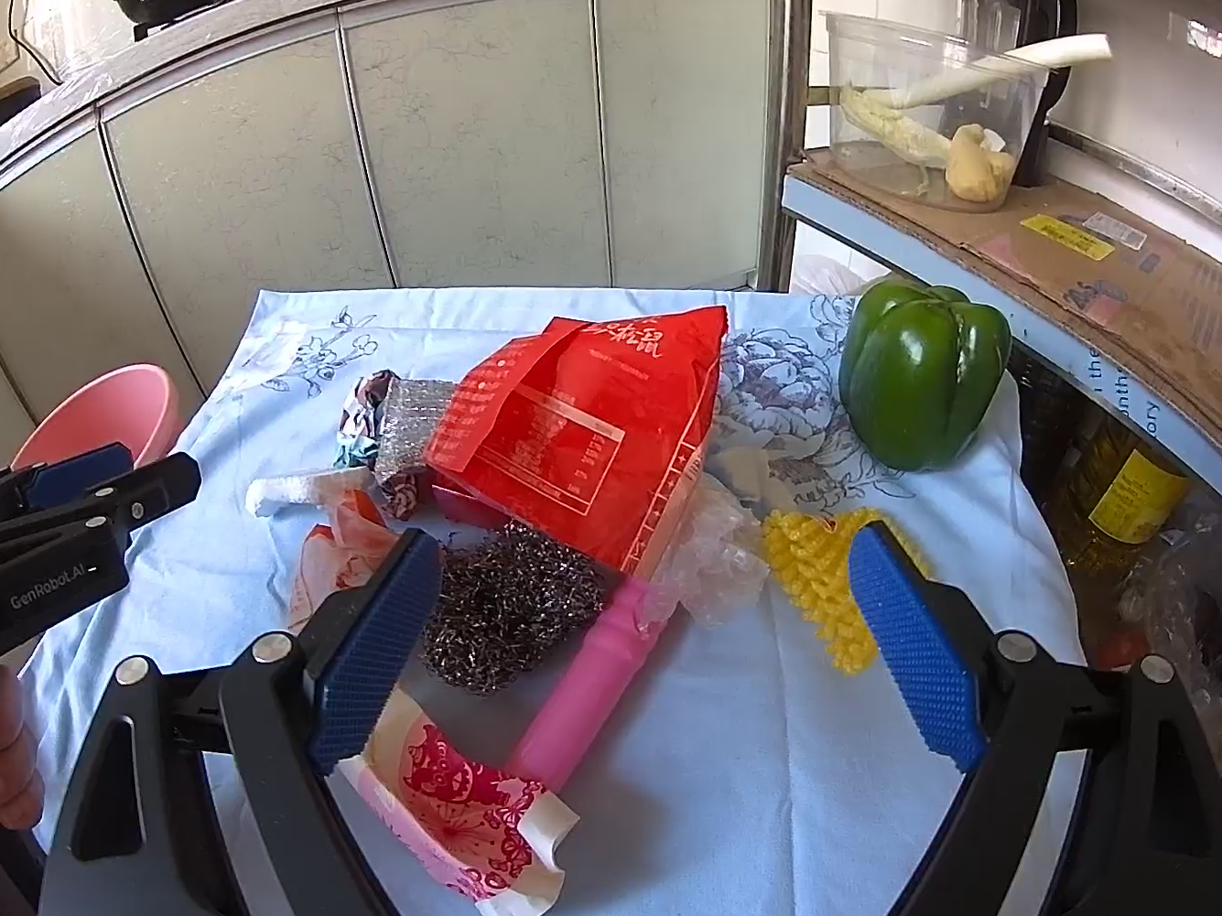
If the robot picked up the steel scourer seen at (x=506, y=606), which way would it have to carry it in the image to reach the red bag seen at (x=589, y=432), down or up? Up.
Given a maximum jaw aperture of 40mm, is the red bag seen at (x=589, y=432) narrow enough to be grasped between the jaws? No.
